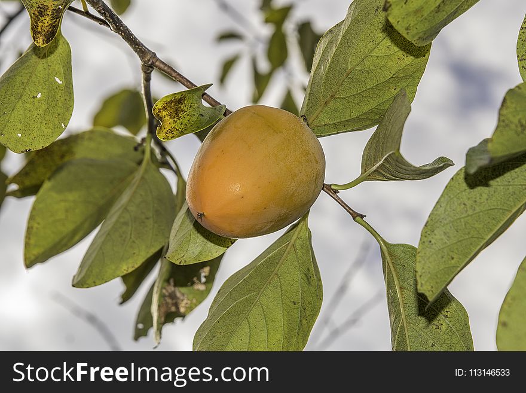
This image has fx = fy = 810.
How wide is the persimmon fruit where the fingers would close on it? 6.7cm.
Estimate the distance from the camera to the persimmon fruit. 36.7cm.
